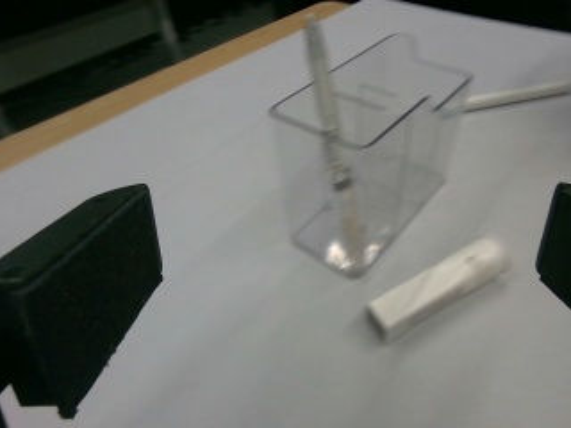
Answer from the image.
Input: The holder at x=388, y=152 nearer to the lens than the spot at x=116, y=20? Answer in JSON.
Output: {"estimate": true}
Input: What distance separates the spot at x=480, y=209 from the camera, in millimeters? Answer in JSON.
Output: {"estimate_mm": 274}
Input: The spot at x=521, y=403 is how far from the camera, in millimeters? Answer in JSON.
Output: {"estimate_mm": 181}
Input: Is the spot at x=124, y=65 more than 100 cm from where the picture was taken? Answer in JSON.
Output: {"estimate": true}
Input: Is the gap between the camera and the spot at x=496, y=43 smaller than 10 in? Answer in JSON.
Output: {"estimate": false}
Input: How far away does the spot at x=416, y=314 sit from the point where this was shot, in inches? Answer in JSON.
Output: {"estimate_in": 8.2}
